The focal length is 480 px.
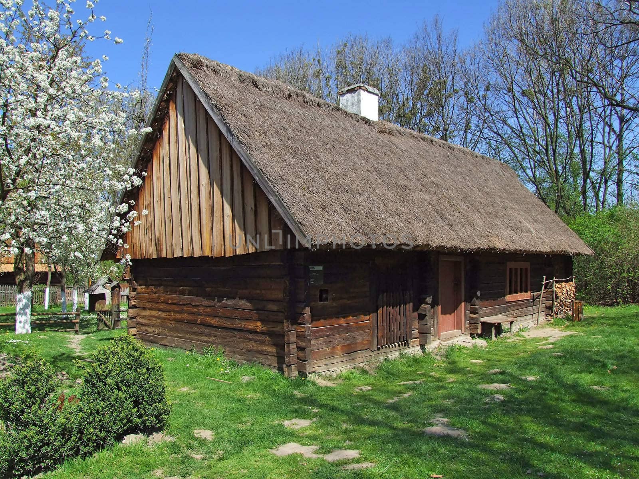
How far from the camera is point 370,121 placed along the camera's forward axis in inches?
528

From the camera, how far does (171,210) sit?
399 inches

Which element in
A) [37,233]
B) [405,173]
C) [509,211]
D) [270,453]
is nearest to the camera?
[270,453]

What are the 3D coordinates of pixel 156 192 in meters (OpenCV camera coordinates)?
(-3.58, -1.02, 10.65)

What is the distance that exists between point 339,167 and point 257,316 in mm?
3315

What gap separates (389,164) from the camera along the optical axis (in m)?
11.4

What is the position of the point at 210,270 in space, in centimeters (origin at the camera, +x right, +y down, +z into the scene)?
(-218, 61, 969)

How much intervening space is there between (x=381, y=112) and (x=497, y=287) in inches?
721

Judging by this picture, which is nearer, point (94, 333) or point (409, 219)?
point (409, 219)

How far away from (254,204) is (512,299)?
30.3 ft

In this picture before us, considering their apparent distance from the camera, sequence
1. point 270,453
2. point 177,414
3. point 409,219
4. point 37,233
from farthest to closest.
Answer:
point 409,219
point 37,233
point 177,414
point 270,453

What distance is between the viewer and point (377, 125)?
13.6 meters

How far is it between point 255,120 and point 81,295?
2508 cm

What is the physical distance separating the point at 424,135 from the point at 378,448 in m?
12.1

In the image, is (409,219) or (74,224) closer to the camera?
(74,224)

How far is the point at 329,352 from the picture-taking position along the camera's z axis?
833 centimetres

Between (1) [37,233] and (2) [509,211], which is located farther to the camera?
(2) [509,211]

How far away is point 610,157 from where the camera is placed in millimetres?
24922

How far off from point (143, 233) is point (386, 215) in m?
5.57

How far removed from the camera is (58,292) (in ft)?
96.5

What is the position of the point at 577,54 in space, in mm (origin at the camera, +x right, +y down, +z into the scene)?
(11854, -8499, 22250)

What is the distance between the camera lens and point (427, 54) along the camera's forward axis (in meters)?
28.8

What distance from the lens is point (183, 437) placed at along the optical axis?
550 centimetres
